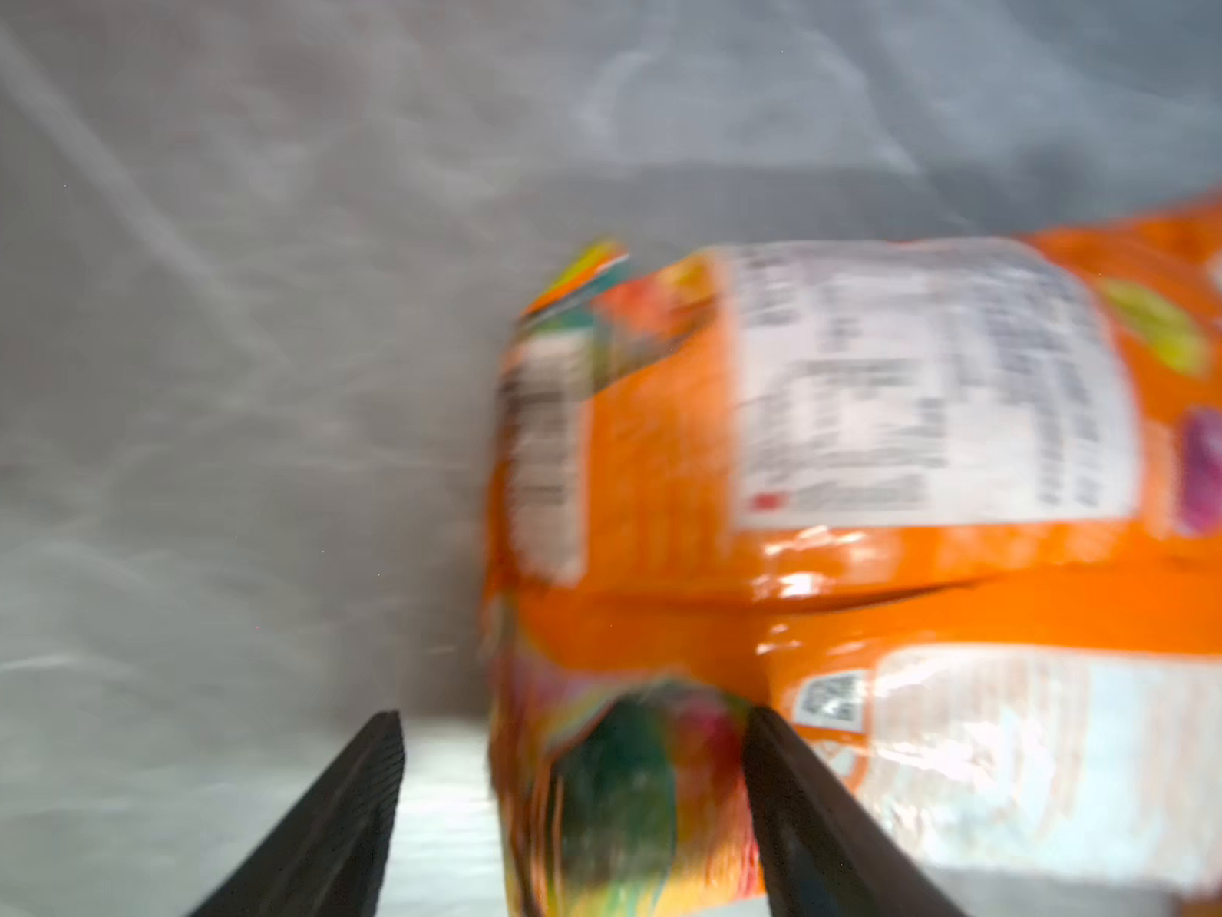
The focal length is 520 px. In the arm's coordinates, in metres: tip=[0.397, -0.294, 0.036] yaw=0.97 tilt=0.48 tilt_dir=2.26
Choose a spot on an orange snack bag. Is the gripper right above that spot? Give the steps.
Orange snack bag: pixel (907, 492)
Spot straight below the gripper: (570, 746)
Error right in the picture ~ 0.049 m
Error up in the picture ~ 0.044 m
Picture right, in the arm's axes = (cos(yaw), sin(yaw)) = (cos(0.97), sin(0.97)) = (0.565, 0.825)
Picture up, in the arm's axes = (-sin(yaw), cos(yaw)) = (-0.825, 0.565)
Move = error right * picture right + error up * picture up = 0.049 * (0.565, 0.825) + 0.044 * (-0.825, 0.565) = (-0.009, 0.065) m
Goal = tip + move = (0.397, -0.294) + (-0.009, 0.065) = (0.388, -0.229) m
Distance to move = sqrt((-0.009)**2 + 0.065**2) = 0.066 m
Lined up (within 0.02 m)? 0.066 >= 0.02, so no
